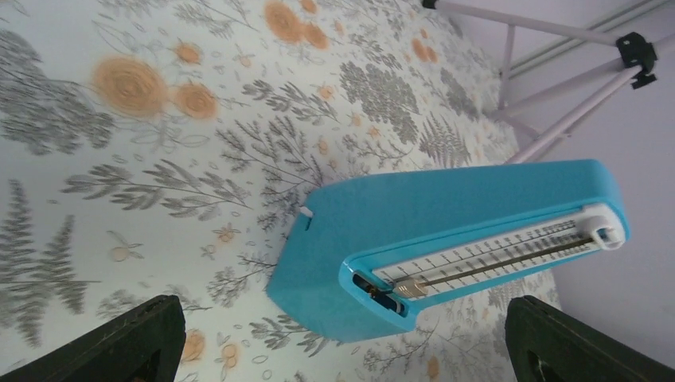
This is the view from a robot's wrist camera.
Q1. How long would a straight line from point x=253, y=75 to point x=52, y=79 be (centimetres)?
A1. Around 13.8 cm.

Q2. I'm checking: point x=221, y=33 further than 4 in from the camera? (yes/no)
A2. yes

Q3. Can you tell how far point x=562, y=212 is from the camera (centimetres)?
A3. 15.4 cm.

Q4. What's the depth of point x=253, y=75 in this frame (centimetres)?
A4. I'd say 28.9 cm.

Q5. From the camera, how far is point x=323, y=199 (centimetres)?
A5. About 26.2 cm.

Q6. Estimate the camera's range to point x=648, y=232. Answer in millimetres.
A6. Depth: 619 mm.

